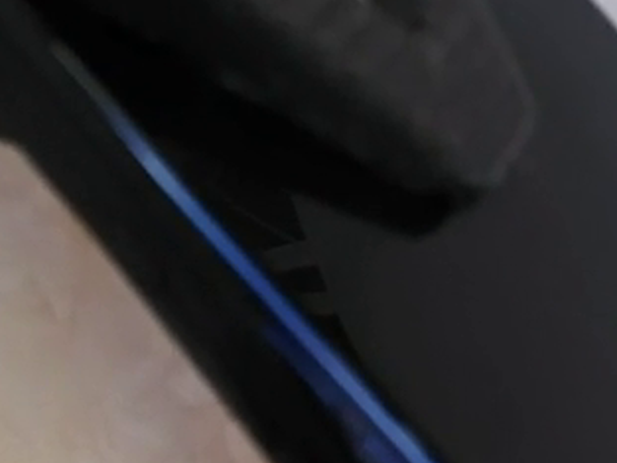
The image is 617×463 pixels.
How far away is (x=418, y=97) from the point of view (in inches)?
3.36

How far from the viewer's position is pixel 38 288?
0.23m

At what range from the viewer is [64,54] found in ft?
0.26

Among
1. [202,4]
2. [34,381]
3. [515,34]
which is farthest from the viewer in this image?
[34,381]

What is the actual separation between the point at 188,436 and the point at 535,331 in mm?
162

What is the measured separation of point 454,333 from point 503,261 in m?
0.01

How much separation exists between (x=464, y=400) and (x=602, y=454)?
0.02m

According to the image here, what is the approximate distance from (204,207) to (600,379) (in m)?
0.04

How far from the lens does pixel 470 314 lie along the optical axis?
0.288 feet

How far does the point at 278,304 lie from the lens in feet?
0.26

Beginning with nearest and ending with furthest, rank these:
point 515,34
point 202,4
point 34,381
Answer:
point 202,4 < point 515,34 < point 34,381

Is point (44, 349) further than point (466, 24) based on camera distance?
Yes

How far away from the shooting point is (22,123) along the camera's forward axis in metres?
0.08

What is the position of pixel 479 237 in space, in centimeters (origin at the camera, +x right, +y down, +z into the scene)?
(1.6, 0.0, 9.3)

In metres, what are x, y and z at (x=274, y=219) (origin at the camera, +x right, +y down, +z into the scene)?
(-0.003, -0.001, 0.082)

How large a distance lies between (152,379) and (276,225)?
6.61 inches

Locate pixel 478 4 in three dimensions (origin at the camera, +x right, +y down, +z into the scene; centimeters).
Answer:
(1.6, -2.2, 9.5)

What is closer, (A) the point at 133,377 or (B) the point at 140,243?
(B) the point at 140,243

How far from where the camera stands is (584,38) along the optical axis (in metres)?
0.12

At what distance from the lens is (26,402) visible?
0.710 ft

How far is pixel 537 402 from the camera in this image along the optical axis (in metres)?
0.09

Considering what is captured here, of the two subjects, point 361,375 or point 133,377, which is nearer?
point 361,375
